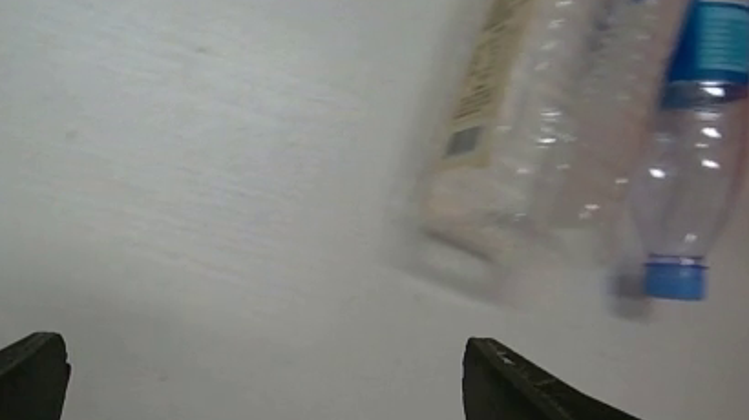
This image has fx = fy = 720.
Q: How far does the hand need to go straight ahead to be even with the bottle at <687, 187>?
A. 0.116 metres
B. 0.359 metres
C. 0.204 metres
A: C.
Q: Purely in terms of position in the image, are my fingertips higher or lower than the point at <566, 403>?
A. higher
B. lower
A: A.
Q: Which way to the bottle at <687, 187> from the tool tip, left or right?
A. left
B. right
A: B.
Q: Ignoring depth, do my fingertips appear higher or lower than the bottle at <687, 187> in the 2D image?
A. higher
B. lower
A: B.
